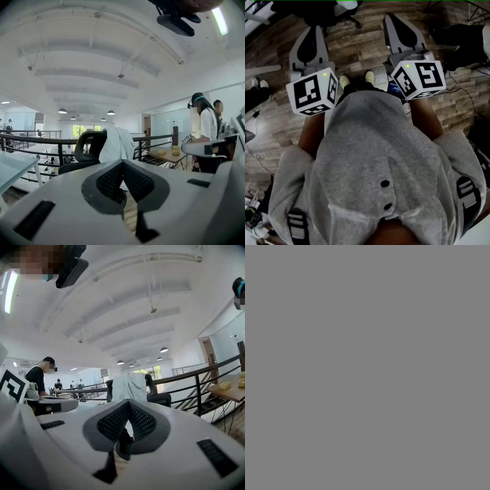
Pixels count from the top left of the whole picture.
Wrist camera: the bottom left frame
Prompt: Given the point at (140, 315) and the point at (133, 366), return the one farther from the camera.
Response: point at (133, 366)

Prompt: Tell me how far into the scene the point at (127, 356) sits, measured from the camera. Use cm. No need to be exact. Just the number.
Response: 683

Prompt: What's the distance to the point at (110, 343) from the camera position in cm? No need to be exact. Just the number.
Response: 498

